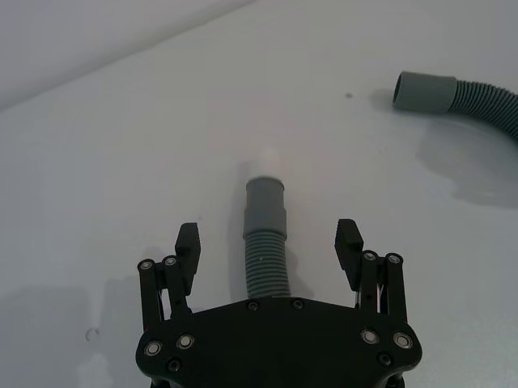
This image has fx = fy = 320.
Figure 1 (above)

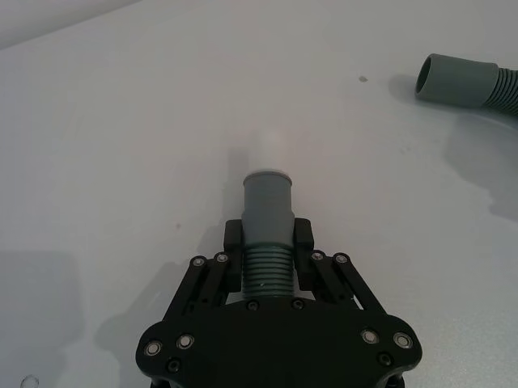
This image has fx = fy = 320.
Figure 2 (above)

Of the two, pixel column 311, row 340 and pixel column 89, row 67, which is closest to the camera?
pixel column 311, row 340
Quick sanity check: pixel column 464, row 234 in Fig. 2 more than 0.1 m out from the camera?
yes
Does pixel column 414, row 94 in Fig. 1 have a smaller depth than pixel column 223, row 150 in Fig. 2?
no
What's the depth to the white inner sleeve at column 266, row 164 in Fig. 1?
0.234 m
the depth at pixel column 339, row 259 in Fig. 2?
0.143 m
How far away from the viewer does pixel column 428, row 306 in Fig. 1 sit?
0.184 m
